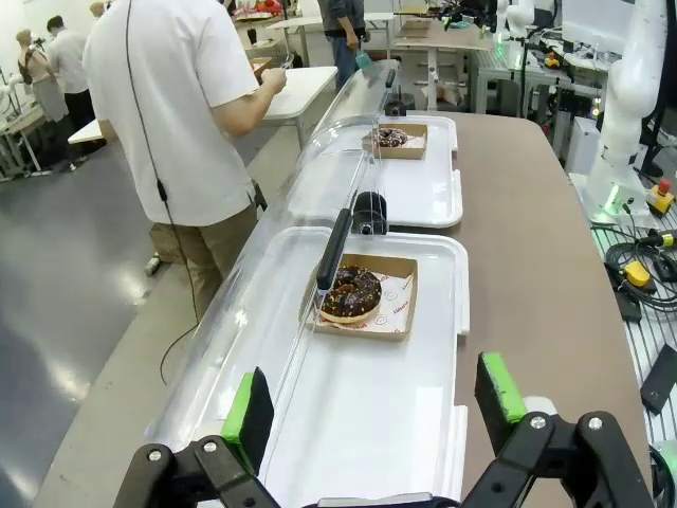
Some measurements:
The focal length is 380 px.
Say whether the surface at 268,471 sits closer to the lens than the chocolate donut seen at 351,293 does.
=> yes
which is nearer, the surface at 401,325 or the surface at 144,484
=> the surface at 144,484
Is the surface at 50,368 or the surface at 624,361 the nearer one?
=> the surface at 624,361
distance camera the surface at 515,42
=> 204 centimeters
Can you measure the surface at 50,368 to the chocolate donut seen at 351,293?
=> 189 centimeters
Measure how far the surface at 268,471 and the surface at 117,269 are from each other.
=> 211 centimeters
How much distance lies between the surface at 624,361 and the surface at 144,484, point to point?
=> 55 centimeters
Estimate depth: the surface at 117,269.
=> 205 centimeters
